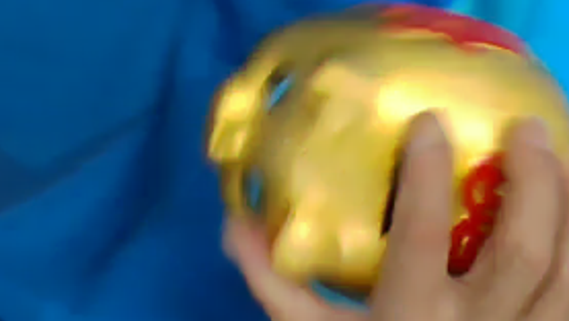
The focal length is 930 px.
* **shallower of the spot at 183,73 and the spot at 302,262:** the spot at 302,262
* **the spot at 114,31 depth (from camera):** 432 mm
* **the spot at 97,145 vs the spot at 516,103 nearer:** the spot at 516,103
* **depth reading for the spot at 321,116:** 306 mm
